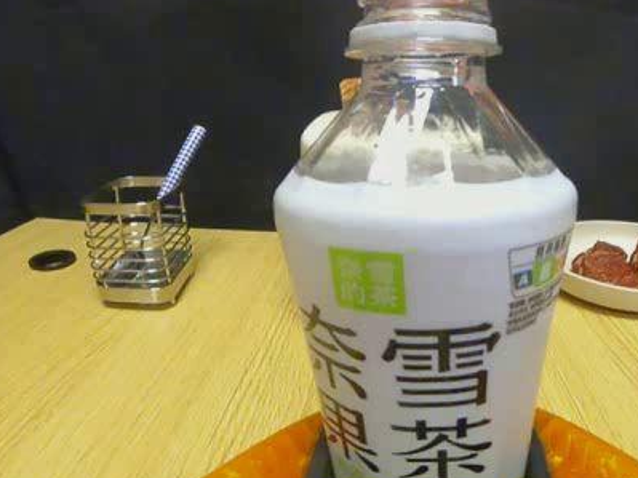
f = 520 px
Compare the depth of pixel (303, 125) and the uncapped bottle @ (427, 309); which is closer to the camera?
uncapped bottle @ (427, 309)
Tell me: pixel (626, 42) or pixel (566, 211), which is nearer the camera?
pixel (566, 211)
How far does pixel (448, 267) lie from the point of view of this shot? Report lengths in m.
0.076
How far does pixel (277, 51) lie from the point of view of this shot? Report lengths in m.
0.554
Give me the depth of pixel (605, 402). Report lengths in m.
0.247
